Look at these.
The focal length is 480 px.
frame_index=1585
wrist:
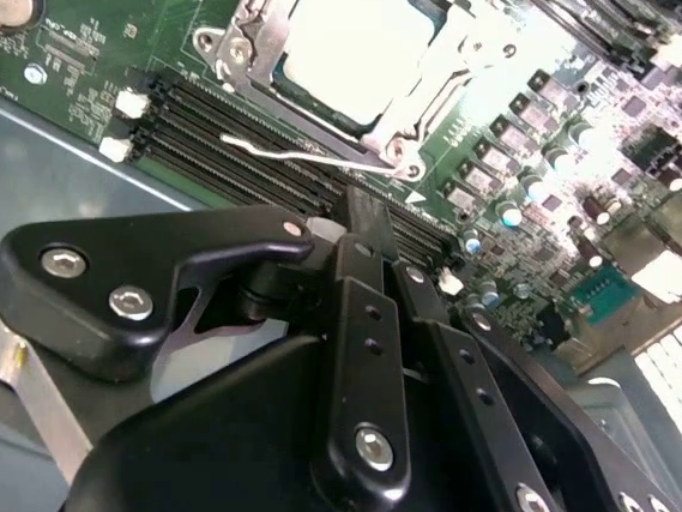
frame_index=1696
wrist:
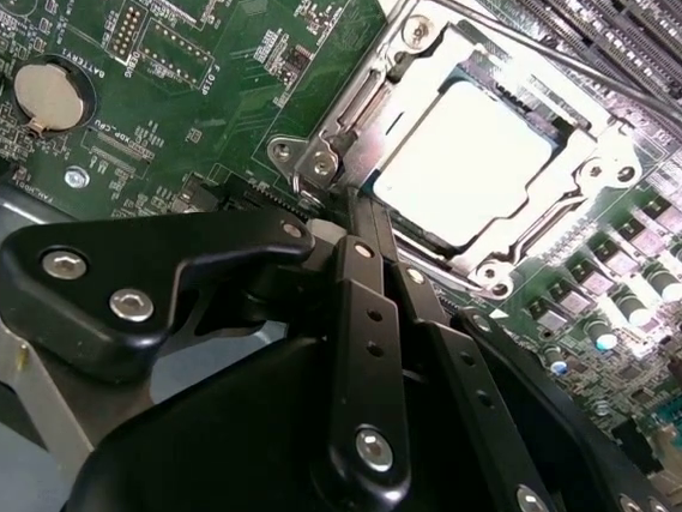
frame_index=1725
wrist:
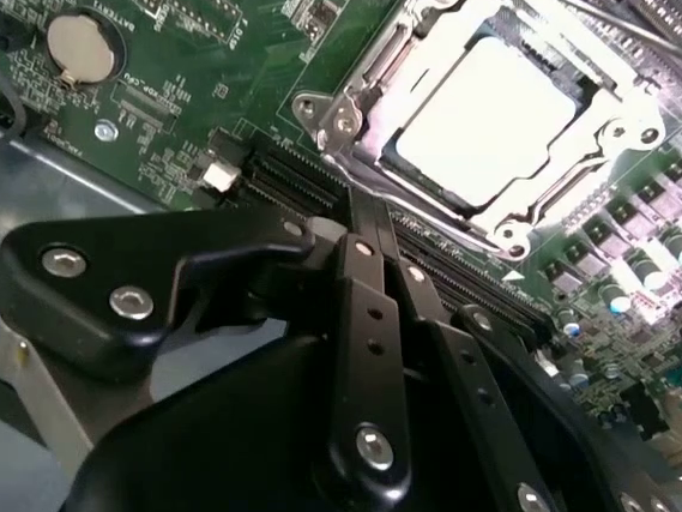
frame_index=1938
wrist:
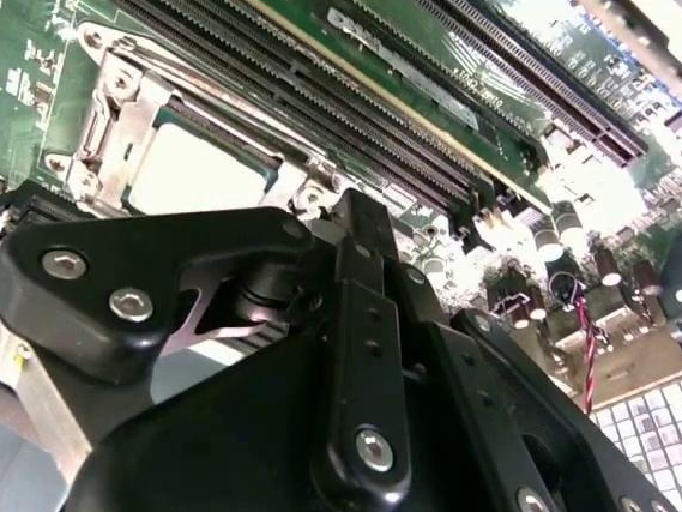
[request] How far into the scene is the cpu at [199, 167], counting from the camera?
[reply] 15.5 cm
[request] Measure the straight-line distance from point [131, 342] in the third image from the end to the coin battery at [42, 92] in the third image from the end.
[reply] 10.6 cm
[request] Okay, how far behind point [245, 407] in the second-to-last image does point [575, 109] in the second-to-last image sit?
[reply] 7.6 cm
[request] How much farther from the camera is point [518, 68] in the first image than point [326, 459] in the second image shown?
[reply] 11.2 cm
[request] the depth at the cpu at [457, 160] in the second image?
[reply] 14.2 cm
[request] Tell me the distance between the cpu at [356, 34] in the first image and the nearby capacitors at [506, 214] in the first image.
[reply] 9.4 cm
